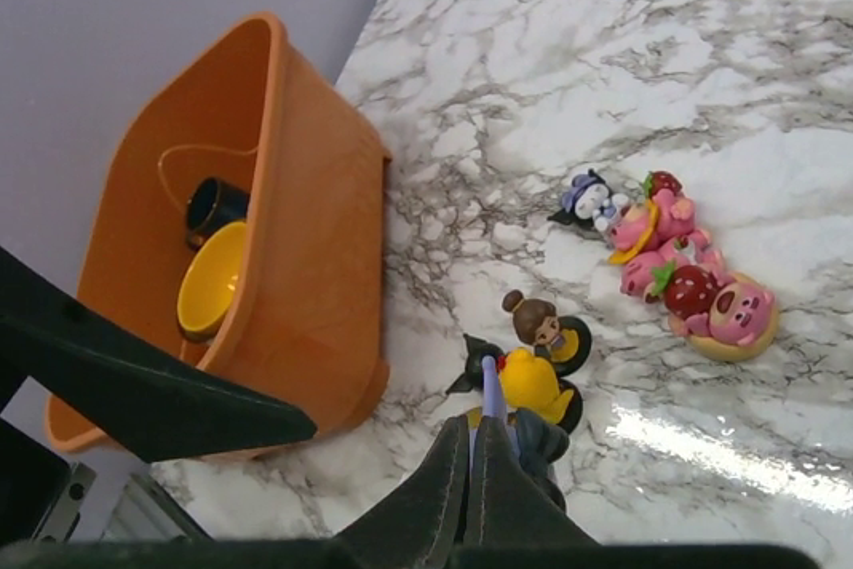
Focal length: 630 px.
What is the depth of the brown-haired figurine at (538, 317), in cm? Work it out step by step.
Real size ≈ 7.3 cm
Opposite edges: (510, 291), (583, 361)
Size in pixels = √((583 − 510)² + (361 − 291)²) = 101 px
Distance from the camera = focal length × real size / size in pixels = 630 × 7.3 / 101 = 45.5 cm
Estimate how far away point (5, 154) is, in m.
0.591
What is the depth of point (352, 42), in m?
0.817
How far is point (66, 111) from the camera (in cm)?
61.7
